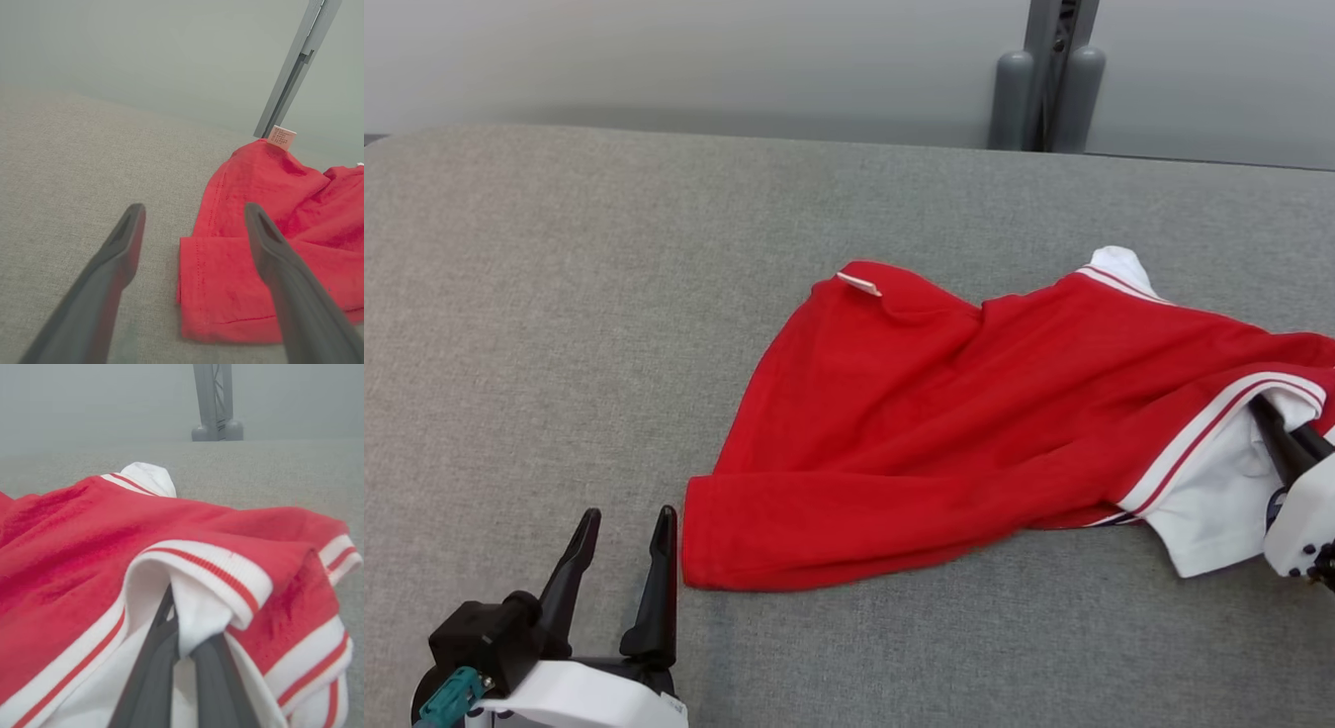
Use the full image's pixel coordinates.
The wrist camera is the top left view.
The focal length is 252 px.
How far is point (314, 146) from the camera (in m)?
0.802
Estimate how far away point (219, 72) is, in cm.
66.1
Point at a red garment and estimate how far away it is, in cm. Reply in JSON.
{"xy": [331, 238], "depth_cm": 23.2}
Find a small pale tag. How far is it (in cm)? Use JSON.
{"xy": [282, 138], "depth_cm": 28.3}
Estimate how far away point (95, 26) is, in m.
0.595
